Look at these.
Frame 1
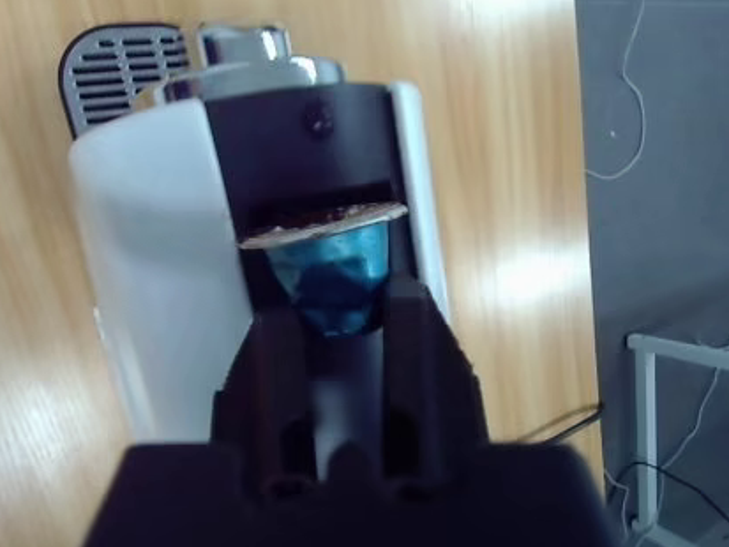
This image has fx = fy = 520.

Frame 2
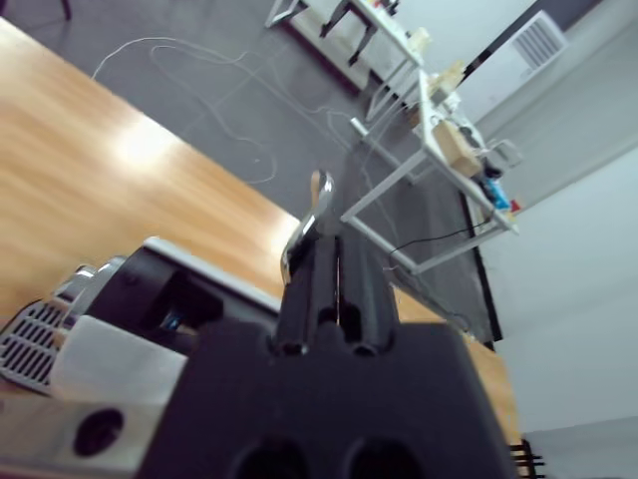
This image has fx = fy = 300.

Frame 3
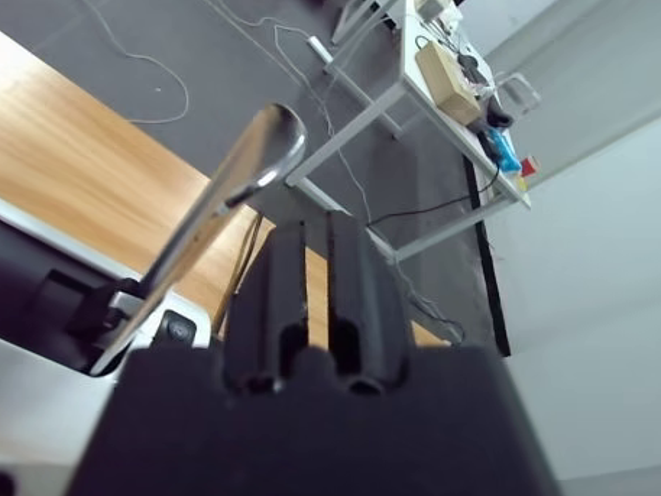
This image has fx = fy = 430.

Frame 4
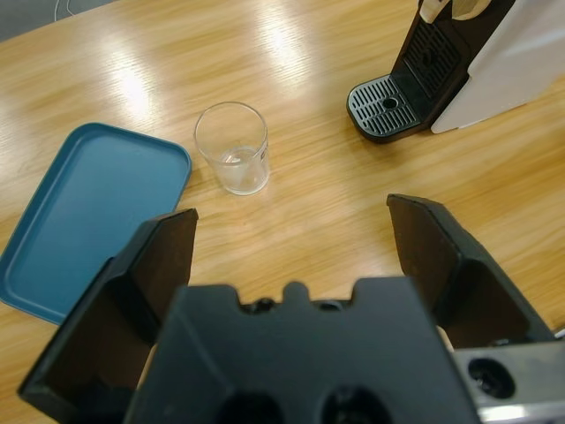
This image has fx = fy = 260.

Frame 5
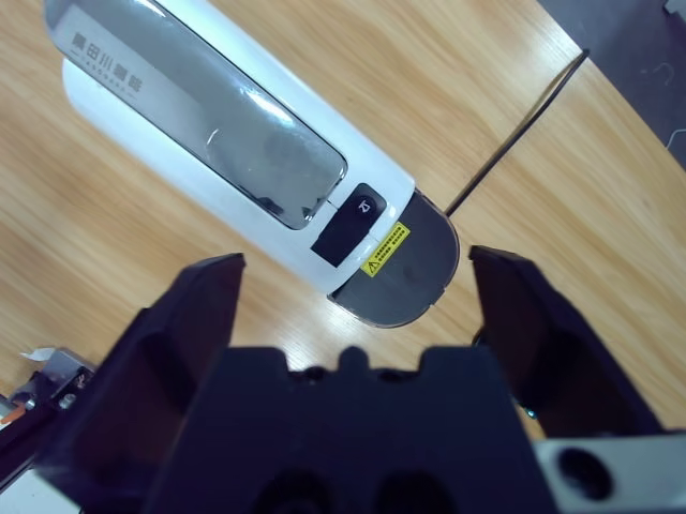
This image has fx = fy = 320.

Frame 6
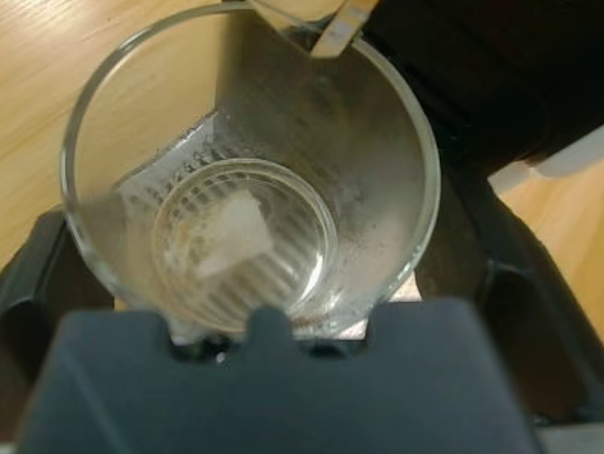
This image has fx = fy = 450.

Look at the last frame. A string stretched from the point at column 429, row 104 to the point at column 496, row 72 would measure 1.7 centimeters.
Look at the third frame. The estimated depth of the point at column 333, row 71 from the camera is 297.8 centimeters.
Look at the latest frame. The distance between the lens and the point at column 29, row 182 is 17.7 centimeters.
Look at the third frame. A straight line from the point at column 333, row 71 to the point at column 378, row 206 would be 109.1 centimeters long.
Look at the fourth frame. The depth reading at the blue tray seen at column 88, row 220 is 31.8 centimeters.
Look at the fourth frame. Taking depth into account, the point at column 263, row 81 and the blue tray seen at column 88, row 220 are 29.4 centimeters apart.
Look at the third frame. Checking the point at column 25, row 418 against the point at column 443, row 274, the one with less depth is the point at column 25, row 418.
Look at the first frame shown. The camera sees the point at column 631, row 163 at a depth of 172.1 centimeters.
